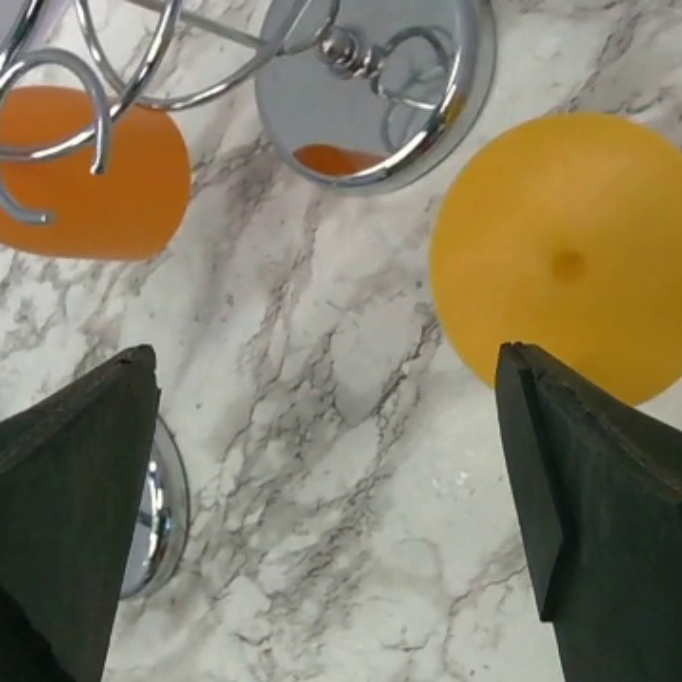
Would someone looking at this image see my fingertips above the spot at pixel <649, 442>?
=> Yes.
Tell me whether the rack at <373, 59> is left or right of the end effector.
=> Right!
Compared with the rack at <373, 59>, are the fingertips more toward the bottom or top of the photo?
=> The fingertips are nearer the bottom of the photo than the rack at <373, 59>.
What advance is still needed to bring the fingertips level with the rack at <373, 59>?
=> 25.2 centimeters along the approach axis.
